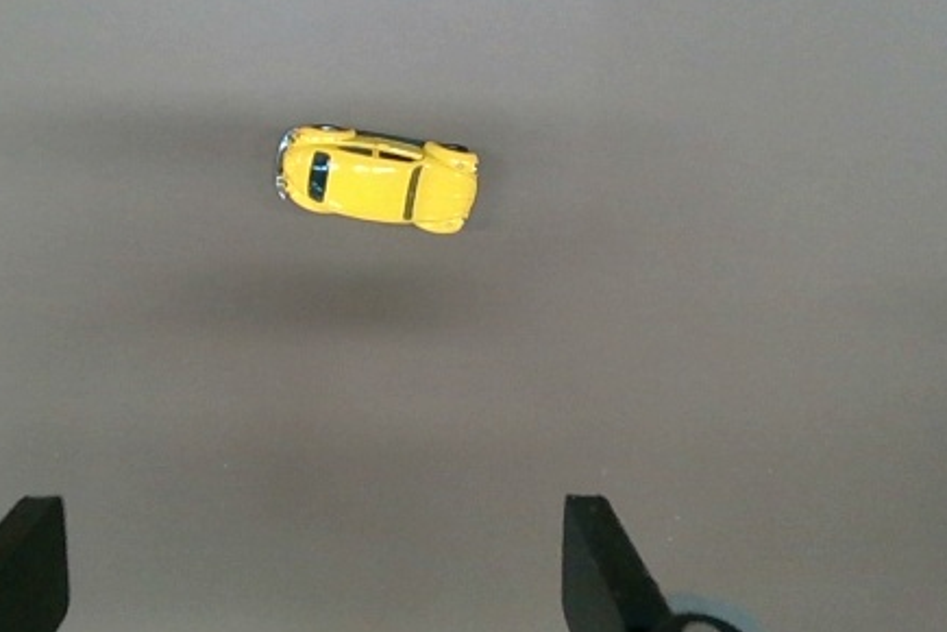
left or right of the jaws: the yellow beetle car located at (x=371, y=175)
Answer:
It's right for the yellow beetle car located at (x=371, y=175).
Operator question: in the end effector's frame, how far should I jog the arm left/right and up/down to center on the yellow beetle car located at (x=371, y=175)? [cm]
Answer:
To center the yellow beetle car located at (x=371, y=175) on the tool axis, the gripper moves 1.0 cm to the right and 4.8 cm up.
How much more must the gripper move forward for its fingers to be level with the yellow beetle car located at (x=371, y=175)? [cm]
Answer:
28.0 cm along the approach axis.
